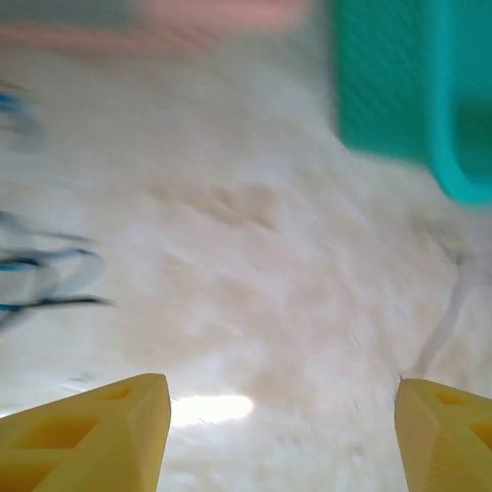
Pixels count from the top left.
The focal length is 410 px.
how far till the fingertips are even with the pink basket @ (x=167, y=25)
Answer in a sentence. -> Along where the gripper points, the separation between its tips and the pink basket @ (x=167, y=25) is 6.6 inches.
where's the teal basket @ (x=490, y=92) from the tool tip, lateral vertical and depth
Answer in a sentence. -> The arm brings its fingertips to the teal basket @ (x=490, y=92) by translating the gripper 7.1 inches right, 1.6 inches up and 12.1 inches forward.
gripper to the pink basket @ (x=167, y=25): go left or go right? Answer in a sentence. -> Relative to the gripper, the pink basket @ (x=167, y=25) is on the left.
